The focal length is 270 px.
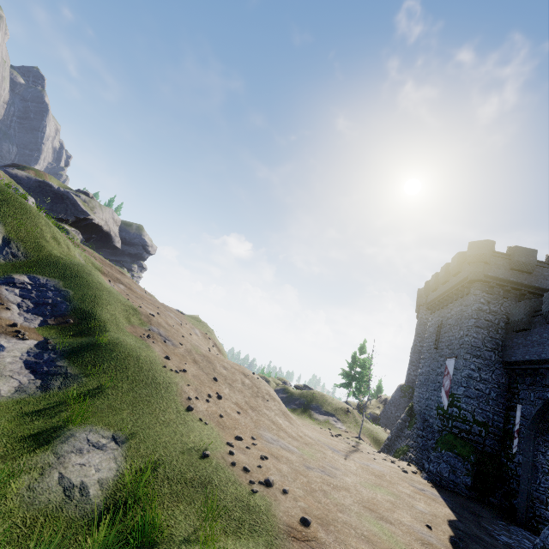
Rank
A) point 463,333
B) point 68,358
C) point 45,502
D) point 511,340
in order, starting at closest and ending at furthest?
point 45,502 < point 68,358 < point 511,340 < point 463,333

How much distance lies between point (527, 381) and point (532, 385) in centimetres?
53

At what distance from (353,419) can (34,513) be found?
28710 millimetres

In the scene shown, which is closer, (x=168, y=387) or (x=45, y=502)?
(x=45, y=502)

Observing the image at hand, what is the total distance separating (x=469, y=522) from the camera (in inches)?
465

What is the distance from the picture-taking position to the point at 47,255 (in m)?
19.7

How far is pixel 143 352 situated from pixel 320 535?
10514mm

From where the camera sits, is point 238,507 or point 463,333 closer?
point 238,507

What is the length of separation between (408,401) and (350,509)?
41.8 m

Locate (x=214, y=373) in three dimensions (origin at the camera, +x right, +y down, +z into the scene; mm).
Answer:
(-3651, 6068, 16812)

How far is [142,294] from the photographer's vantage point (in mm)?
27406

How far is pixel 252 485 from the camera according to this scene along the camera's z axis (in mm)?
8117

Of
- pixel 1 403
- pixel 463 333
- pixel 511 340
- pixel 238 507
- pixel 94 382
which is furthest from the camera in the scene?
pixel 463 333

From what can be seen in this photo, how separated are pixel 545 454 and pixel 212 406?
18285 millimetres

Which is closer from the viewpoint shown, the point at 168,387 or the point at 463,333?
the point at 168,387

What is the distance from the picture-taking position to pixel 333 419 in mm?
27656

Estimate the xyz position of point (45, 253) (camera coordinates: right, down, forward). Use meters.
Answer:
(-16.45, -1.51, 19.75)

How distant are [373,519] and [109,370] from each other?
11.0 meters

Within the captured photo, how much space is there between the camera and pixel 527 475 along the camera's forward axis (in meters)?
14.7

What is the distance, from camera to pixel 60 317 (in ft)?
46.7

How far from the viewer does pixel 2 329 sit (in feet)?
37.8

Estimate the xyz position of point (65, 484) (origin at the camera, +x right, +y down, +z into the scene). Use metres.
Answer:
(-4.93, 4.95, 6.48)

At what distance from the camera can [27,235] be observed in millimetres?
19656
